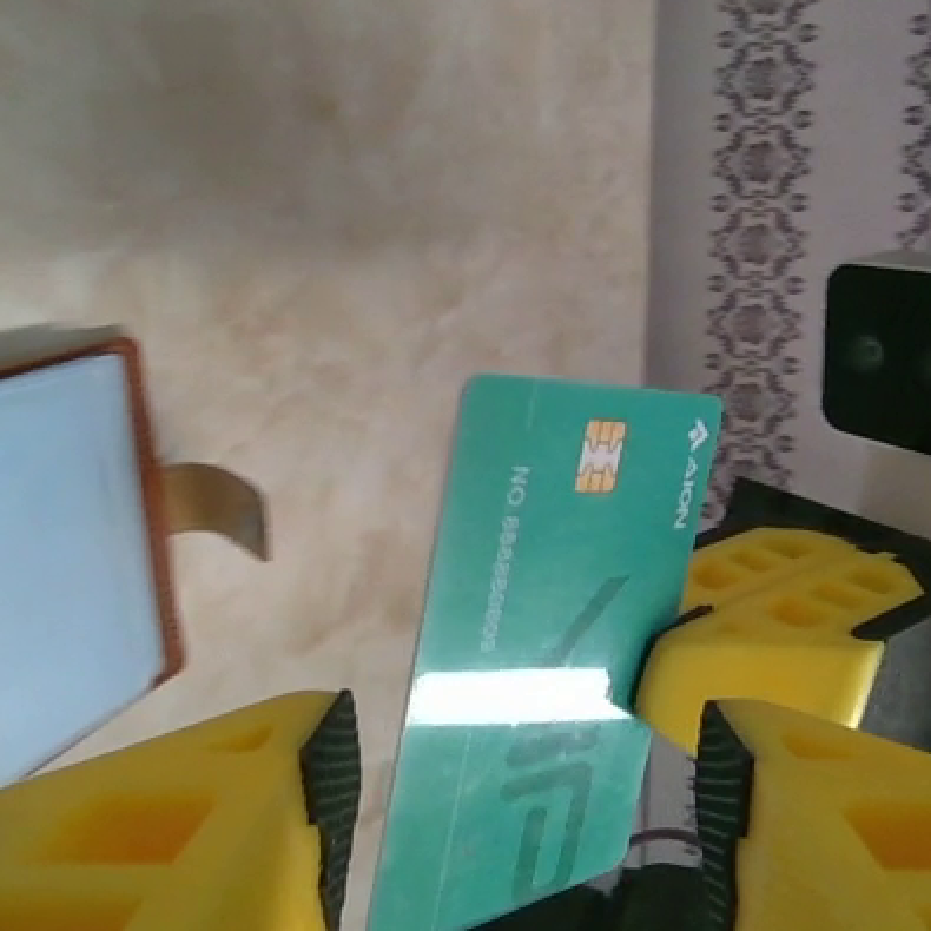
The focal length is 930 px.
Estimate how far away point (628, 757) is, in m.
0.16
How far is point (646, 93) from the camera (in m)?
0.65
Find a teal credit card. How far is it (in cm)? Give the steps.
Position in the image: (576, 481)
Edge pixels: (496, 915), (595, 387)
Apparent size = √((595 - 496)² + (915 - 387)²) = 537 px
Physical size ≈ 8.4 cm
Distance = focal length · physical size / apparent size = 930 · 8.4 / 537 = 14.5 cm
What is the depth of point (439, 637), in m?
0.13
